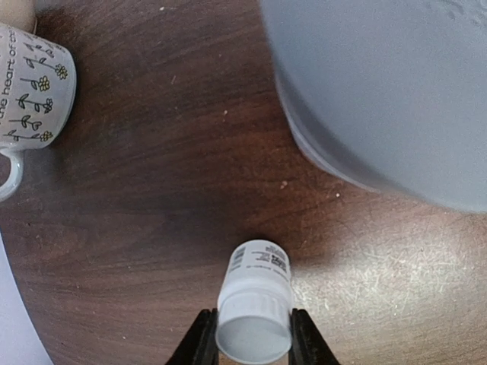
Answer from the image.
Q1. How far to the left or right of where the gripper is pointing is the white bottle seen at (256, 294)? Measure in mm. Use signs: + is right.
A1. +1

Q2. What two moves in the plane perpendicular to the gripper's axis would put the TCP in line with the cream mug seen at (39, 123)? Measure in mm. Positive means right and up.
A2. [-145, +74]

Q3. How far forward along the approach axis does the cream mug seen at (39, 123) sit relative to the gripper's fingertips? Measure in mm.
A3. 73

